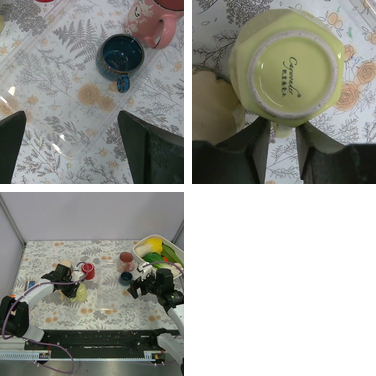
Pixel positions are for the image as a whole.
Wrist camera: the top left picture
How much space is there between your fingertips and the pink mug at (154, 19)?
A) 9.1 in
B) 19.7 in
A
